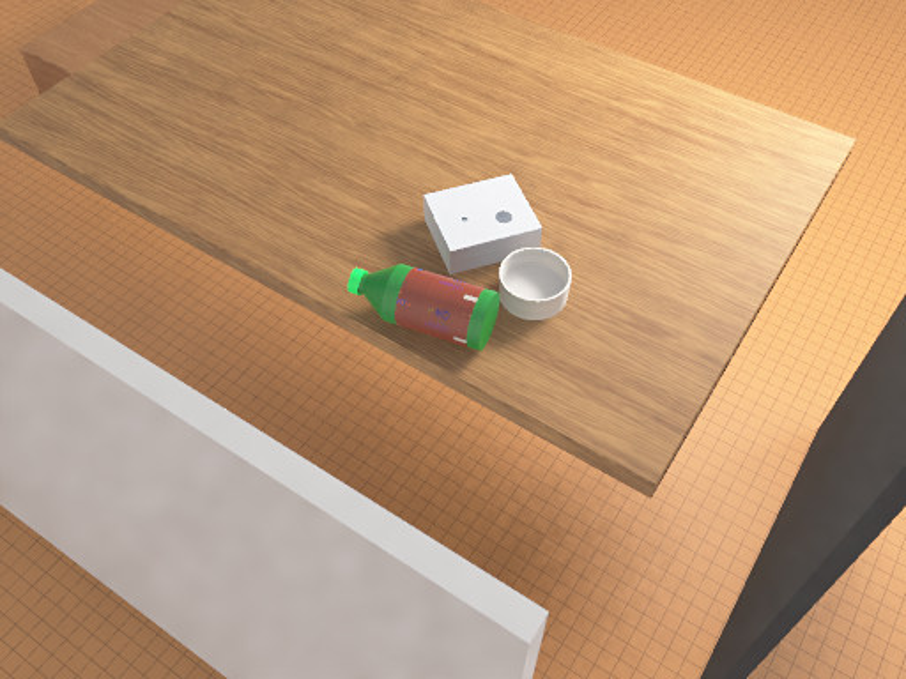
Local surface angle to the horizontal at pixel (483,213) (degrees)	0 deg
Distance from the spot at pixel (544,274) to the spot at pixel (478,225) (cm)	10 cm
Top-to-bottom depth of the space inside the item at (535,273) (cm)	3 cm
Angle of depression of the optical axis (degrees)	53 deg
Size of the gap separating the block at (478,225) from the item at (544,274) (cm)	2 cm
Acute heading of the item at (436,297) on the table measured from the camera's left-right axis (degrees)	21 deg
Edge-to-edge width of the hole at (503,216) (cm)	2 cm
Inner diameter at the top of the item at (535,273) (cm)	8 cm
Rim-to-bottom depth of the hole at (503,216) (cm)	1 cm
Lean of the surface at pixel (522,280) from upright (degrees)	90 deg
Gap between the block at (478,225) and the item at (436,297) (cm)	4 cm
